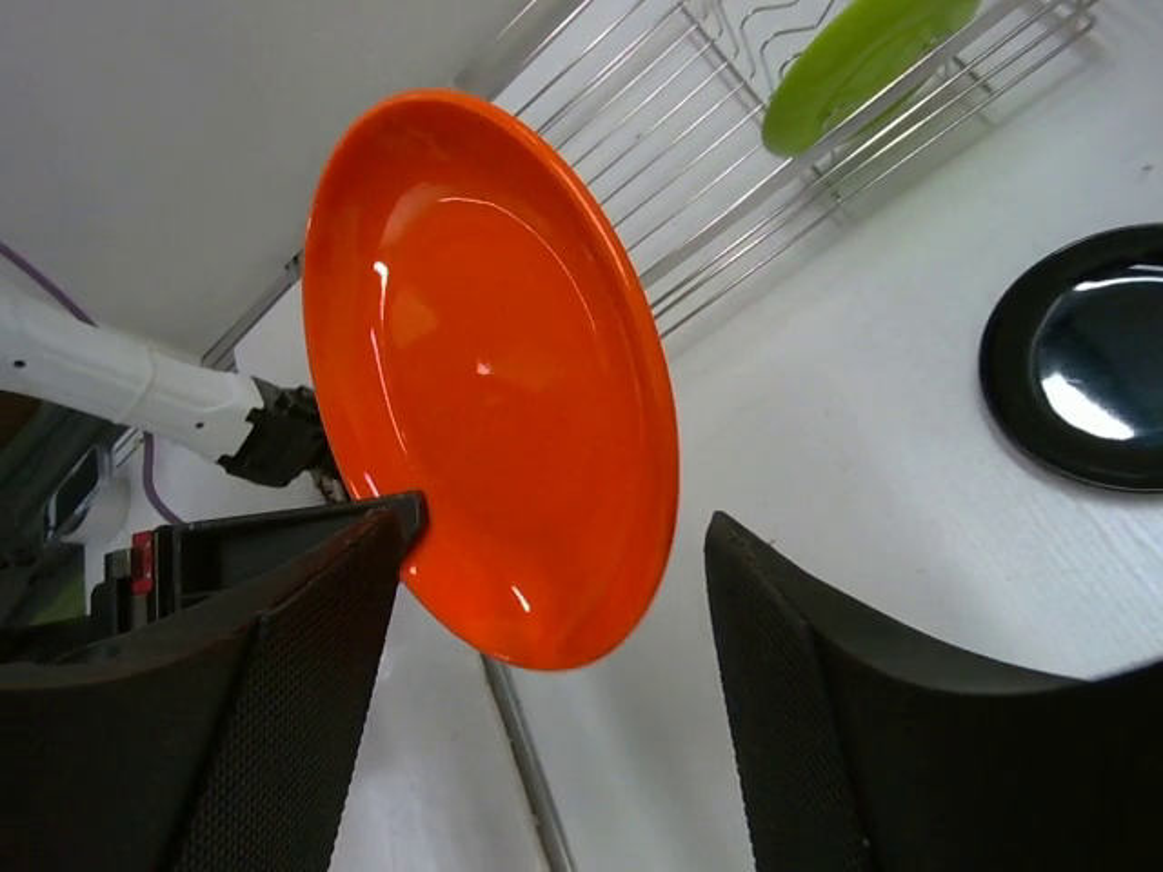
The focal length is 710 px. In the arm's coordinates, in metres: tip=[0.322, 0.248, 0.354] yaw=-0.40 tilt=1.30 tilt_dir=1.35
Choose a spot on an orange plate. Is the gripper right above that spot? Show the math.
Orange plate: pixel (486, 349)
Spot straight below the gripper: (619, 551)
Offset right in the image: about -0.035 m
Offset up in the image: about 0.060 m
Image right, in the arm's axes = (cos(yaw), sin(yaw)) = (cos(-0.40), sin(-0.40)) = (0.921, -0.389)
Image up, in the arm's axes = (-sin(yaw), cos(yaw)) = (0.389, 0.921)
Move = offset right * image right + offset up * image up = -0.035 * (0.921, -0.389) + 0.060 * (0.389, 0.921) = (-0.009, 0.069) m
Goal = tip + move = (0.322, 0.248) + (-0.009, 0.069) = (0.313, 0.317) m
Length of the move = sqrt((-0.009)^2 + 0.069^2) = 0.070 m
Lined up (within 0.02 m)? 0.070 >= 0.02, so no
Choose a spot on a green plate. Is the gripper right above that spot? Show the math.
Green plate: pixel (878, 37)
Spot straight below the gripper: (619, 551)
Offset right in the image: about 0.069 m
Offset up in the image: about 0.310 m
Image right, in the arm's axes = (cos(yaw), sin(yaw)) = (cos(-0.40), sin(-0.40)) = (0.921, -0.389)
Image up, in the arm's axes = (-sin(yaw), cos(yaw)) = (0.389, 0.921)
Move = offset right * image right + offset up * image up = 0.069 * (0.921, -0.389) + 0.310 * (0.389, 0.921) = (0.184, 0.259) m
Goal = tip + move = (0.322, 0.248) + (0.184, 0.259) = (0.506, 0.507) m
Length of the move = sqrt(0.184^2 + 0.259^2) = 0.318 m
Lined up (within 0.02 m)? 0.318 >= 0.02, so no
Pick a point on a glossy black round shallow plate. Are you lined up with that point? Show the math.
Glossy black round shallow plate: pixel (1073, 344)
Spot straight below the gripper: (619, 551)
Offset right in the image: about 0.129 m
Offset up in the image: about 0.162 m
Image right, in the arm's axes = (cos(yaw), sin(yaw)) = (cos(-0.40), sin(-0.40)) = (0.921, -0.389)
Image up, in the arm's axes = (-sin(yaw), cos(yaw)) = (0.389, 0.921)
Move = offset right * image right + offset up * image up = 0.129 * (0.921, -0.389) + 0.162 * (0.389, 0.921) = (0.182, 0.099) m
Goal = tip + move = (0.322, 0.248) + (0.182, 0.099) = (0.504, 0.347) m
Length of the move = sqrt(0.182^2 + 0.099^2) = 0.207 m
Lined up (within 0.02 m)? 0.207 >= 0.02, so no
